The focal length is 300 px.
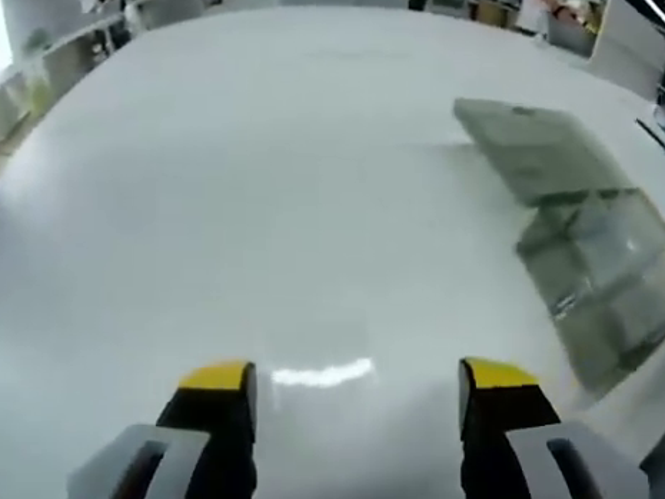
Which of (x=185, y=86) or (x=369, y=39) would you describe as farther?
(x=369, y=39)

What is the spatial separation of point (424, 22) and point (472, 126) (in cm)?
73.9

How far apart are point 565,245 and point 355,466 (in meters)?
0.157

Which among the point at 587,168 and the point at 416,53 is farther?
the point at 416,53

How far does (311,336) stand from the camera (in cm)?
15.0

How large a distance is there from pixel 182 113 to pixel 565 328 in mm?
403

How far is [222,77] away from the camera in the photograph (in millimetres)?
347

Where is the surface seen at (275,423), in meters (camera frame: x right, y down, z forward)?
(-0.027, 0.081, 0.123)

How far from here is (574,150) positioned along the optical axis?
20.8 centimetres

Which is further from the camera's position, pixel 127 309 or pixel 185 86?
pixel 185 86

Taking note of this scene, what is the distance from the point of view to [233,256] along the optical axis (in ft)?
0.584

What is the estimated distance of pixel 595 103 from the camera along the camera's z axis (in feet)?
1.373

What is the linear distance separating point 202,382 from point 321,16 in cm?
84.5

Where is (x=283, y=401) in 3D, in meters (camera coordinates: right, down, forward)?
(-0.024, 0.072, 0.130)

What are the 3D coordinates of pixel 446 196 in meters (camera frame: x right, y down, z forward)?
(0.085, -0.039, 0.212)

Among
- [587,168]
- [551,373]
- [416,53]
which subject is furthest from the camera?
[416,53]

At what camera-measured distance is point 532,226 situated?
0.157m

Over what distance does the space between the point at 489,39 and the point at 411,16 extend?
10.08 inches

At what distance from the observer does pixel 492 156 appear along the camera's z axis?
182 millimetres

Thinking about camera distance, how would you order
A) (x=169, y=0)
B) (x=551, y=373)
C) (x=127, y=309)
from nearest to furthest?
(x=551, y=373)
(x=127, y=309)
(x=169, y=0)

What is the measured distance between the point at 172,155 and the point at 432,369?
0.265 meters

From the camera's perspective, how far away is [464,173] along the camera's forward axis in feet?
0.752

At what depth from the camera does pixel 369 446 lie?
4.59 inches
